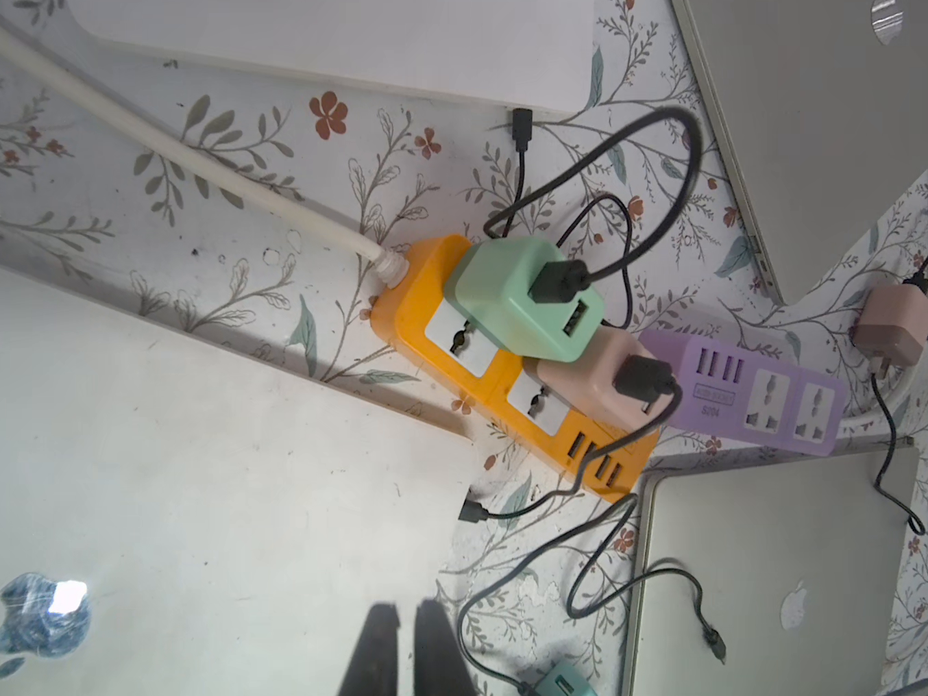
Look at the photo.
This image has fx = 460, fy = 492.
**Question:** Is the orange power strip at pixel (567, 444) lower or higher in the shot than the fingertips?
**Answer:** The orange power strip at pixel (567, 444) is higher in the shot.

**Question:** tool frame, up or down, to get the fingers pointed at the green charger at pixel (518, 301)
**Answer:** For pointing at the green charger at pixel (518, 301), the required vertical shift in the tool frame is up.

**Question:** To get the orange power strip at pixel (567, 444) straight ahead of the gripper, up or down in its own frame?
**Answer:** In the tool frame, pointing straight at the orange power strip at pixel (567, 444) requires the gripper to move down.

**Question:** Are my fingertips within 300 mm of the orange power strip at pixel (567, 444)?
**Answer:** yes

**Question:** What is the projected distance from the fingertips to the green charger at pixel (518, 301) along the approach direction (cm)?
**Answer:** Roughly 7.8 cm ahead of the tips.

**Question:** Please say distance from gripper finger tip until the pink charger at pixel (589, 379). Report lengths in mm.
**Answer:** It measures 106 mm.

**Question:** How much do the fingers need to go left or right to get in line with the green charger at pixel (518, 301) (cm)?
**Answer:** Roughly 3.3 cm to the right for the green charger at pixel (518, 301).

